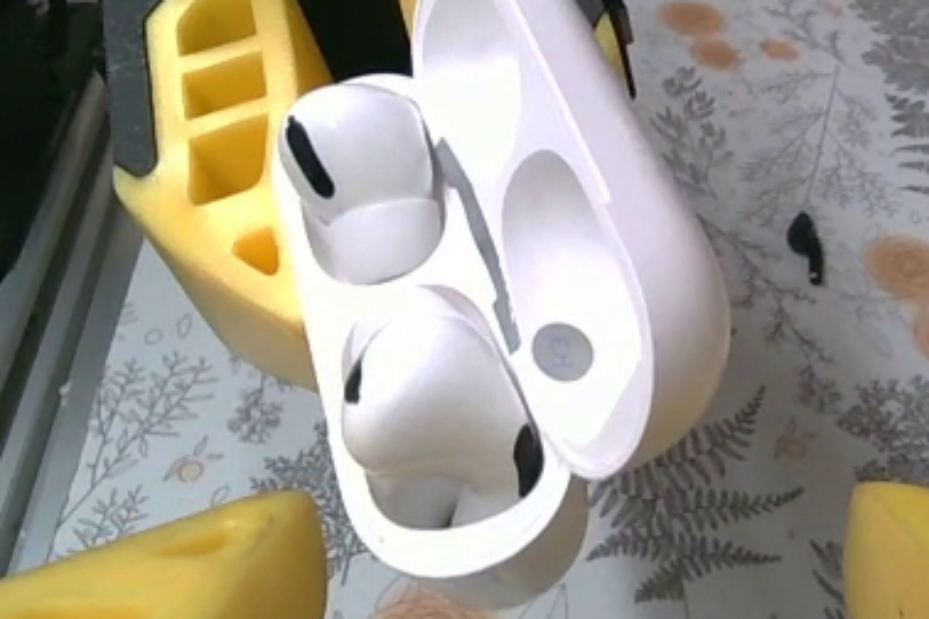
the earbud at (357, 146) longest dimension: 0.021 metres
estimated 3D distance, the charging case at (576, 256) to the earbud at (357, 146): 0.027 metres
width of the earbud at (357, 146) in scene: 0.014 metres
